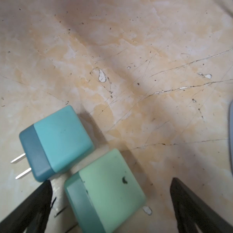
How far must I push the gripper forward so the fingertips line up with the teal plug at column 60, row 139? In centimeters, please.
1.7 cm
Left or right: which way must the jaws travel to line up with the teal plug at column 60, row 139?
left
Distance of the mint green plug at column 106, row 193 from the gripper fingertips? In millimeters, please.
9 mm
